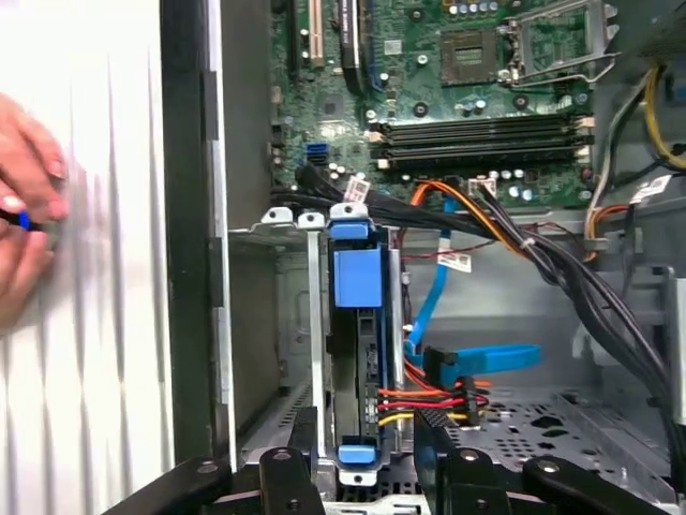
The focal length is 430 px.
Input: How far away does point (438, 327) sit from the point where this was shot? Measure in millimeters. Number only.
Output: 346
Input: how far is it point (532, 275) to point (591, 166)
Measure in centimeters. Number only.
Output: 9.1
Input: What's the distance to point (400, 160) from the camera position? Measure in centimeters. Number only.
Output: 31.1
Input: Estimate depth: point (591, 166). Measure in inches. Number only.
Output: 12.3
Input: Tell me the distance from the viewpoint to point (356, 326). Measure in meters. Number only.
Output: 0.201
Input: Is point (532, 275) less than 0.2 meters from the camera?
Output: No
